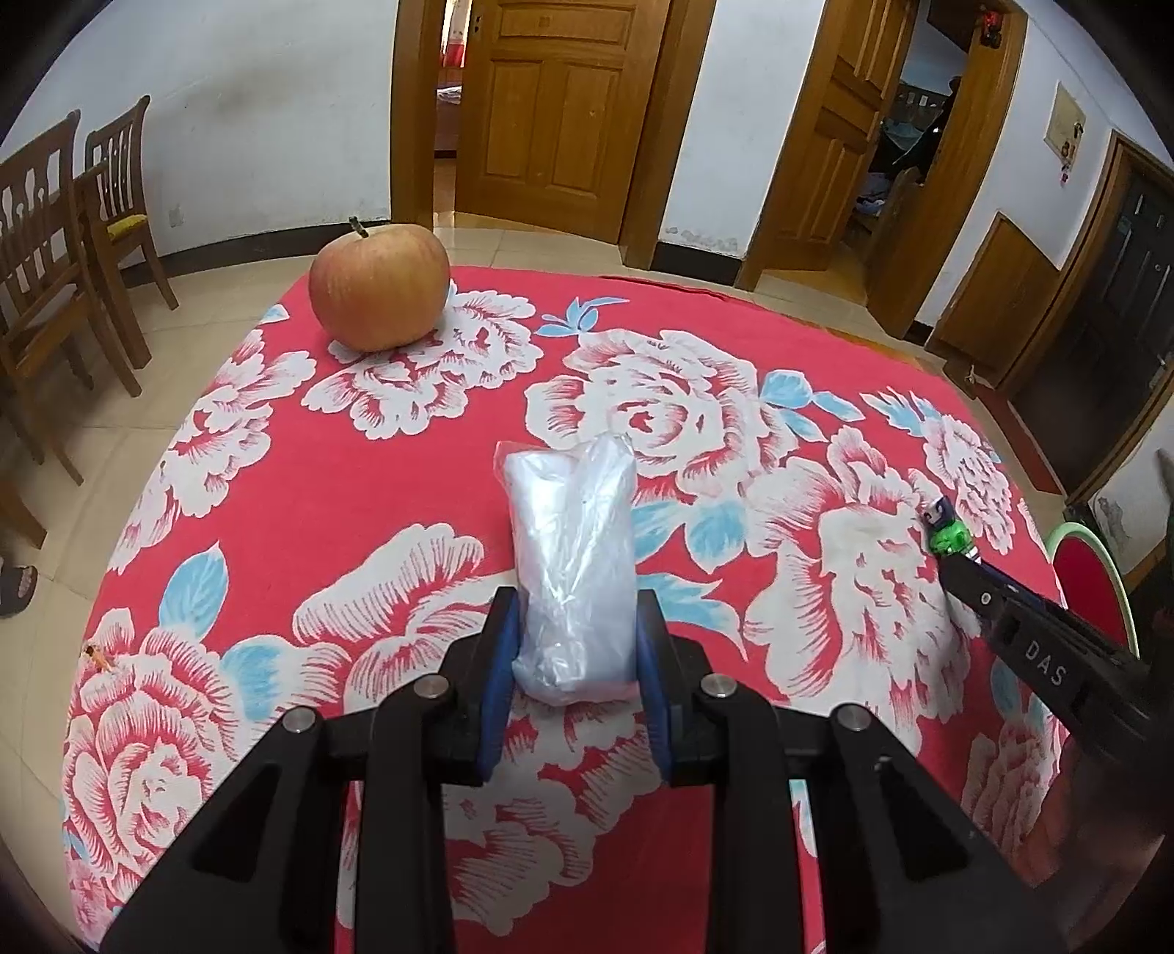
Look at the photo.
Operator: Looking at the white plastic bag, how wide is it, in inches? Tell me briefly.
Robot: About 1.1 inches.
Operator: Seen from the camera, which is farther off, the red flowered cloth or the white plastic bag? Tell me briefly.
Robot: The red flowered cloth is farther.
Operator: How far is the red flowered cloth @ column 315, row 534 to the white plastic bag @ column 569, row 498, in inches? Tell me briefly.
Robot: They're about 3.7 inches apart.
